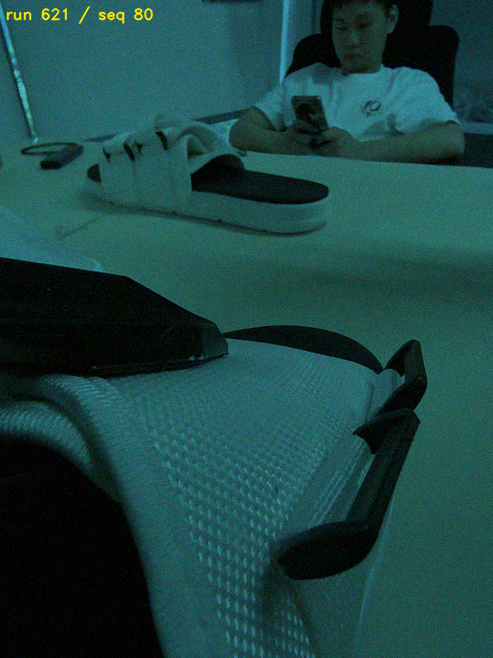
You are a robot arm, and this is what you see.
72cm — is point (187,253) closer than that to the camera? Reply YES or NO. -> YES
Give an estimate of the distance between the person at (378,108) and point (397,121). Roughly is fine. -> About 7cm apart.
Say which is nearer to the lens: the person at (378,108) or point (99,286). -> Point (99,286) is the nearer one.
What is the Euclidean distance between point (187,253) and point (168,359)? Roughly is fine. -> That's roughly 24cm.
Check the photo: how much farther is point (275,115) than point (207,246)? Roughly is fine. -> The gap is 85cm.
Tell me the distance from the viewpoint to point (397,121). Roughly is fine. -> The camera is 102cm from point (397,121).
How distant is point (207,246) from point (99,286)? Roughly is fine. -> My estimate is 26cm.
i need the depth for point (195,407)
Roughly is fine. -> 6cm, roughly.
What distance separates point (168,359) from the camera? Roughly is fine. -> 7cm or so.
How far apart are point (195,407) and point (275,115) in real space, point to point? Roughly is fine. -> Approximately 127cm.
